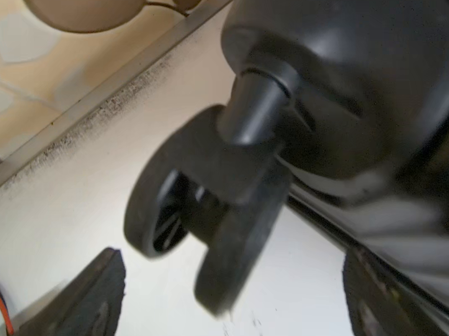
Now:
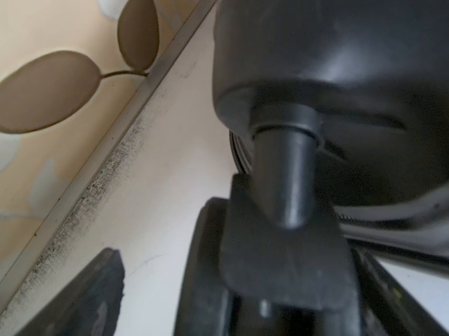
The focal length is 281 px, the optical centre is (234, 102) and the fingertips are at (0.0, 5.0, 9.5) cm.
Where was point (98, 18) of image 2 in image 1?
out of view
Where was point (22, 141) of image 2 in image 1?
[61, 38]
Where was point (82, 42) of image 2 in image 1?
out of view
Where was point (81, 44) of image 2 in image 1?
out of view
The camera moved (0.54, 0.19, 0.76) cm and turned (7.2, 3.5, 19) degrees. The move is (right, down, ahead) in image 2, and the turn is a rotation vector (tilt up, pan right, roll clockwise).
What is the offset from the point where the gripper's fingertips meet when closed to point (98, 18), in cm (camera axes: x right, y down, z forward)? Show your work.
In image 1: out of view, so can't triangulate
Depth: about 28.3 cm
Right of the camera: about -13.7 cm
Down from the camera: about -8.0 cm
Offset = (right, down, depth) - fingertips = (-13.7, -8.0, 28.3) - (0.0, 5.0, 9.5) = (-13.7, -13.0, 18.8) cm
Would closing now pinch that exact spot? no
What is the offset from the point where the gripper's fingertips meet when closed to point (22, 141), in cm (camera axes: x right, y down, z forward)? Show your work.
In image 1: (61, 38)
Lens distortion: small, but non-square pixels can throw off triangulation
Depth: about 26.1 cm
Right of the camera: about -19.7 cm
Down from the camera: about 3.4 cm
Offset = (right, down, depth) - fingertips = (-19.7, 3.4, 26.1) - (0.0, 5.0, 9.5) = (-19.7, -1.6, 16.6) cm
Would closing now pinch that exact spot? no
